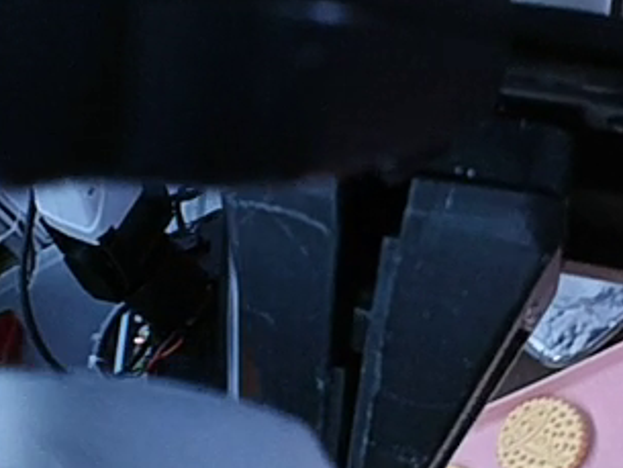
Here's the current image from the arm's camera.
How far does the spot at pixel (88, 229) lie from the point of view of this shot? 427 mm
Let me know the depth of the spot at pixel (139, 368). 544 mm
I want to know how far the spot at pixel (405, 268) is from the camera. 88 mm
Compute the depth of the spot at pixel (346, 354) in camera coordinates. 100 mm
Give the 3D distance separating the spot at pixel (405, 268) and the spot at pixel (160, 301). 449 mm
